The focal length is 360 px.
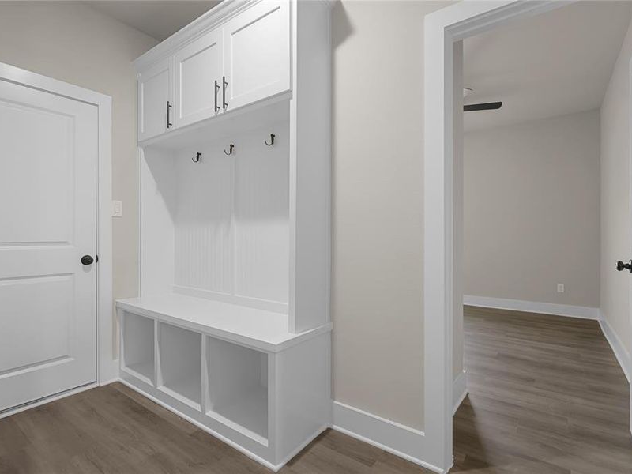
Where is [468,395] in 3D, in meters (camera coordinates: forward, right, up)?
(2.43, 1.03, -1.07)

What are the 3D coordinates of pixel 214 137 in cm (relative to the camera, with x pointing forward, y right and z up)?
(252, -72, 70)

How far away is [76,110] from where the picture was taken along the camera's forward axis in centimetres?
235

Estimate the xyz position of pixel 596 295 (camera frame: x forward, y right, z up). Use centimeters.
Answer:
(456, 350, -73)

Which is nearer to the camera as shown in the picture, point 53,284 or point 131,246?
point 53,284

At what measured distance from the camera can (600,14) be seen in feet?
8.26

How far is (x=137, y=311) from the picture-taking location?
7.74 feet

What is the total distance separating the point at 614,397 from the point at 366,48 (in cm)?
269

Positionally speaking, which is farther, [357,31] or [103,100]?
[103,100]

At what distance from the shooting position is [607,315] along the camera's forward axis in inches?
156

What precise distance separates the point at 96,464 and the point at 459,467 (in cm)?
168

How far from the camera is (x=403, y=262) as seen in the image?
69.2 inches

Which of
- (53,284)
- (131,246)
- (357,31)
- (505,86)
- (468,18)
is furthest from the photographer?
(505,86)

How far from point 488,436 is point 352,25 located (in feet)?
7.59

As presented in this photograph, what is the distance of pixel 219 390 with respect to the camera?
6.72ft

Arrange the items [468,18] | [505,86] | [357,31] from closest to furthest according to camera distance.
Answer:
[468,18]
[357,31]
[505,86]

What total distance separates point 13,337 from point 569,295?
5.73 m

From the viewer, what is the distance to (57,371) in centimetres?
227

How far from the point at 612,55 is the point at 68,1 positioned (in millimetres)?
4239

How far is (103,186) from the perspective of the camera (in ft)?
8.16

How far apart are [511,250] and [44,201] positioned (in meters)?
5.38

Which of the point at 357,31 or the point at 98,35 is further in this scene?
the point at 98,35

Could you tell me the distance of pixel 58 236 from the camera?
228 centimetres
